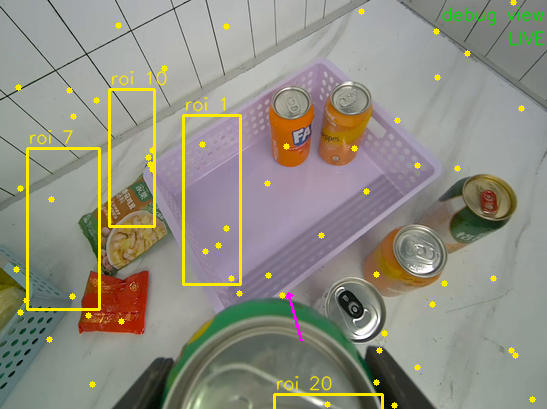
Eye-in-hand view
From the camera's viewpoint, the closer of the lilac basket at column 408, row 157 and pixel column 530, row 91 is the lilac basket at column 408, row 157.
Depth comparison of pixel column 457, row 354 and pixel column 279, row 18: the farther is pixel column 279, row 18.
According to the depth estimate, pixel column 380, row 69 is 53.1 centimetres from the camera.
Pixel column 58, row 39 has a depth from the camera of 37.0 centimetres.
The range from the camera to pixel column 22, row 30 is 34.0 centimetres.
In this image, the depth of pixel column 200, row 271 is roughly 31.8 centimetres.
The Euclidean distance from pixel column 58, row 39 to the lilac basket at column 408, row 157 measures 52.2 centimetres.
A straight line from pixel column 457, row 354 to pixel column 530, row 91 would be 49.5 centimetres long.
